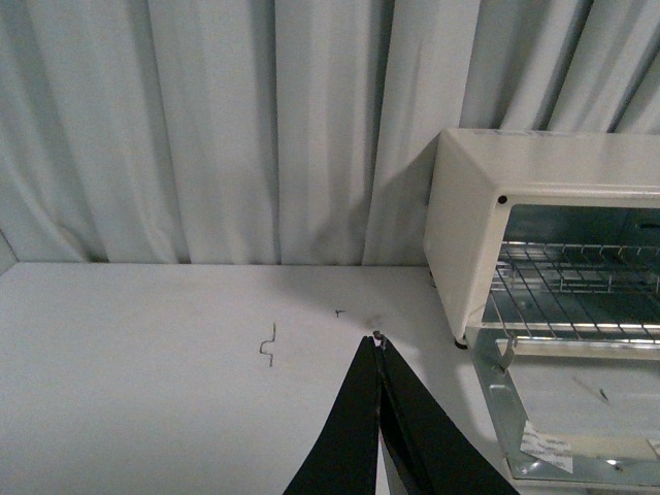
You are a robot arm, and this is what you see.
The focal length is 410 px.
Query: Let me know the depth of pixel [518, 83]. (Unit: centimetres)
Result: Approx. 47.0 centimetres.
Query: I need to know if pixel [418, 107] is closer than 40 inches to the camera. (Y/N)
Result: Y.
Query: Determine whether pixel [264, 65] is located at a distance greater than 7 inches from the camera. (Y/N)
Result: Y.
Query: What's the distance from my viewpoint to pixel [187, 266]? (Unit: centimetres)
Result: Approx. 58.5 centimetres.
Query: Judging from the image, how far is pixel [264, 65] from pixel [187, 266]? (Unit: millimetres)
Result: Approx. 295 millimetres.
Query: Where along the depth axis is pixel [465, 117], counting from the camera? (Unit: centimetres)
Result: Approx. 49.0 centimetres.
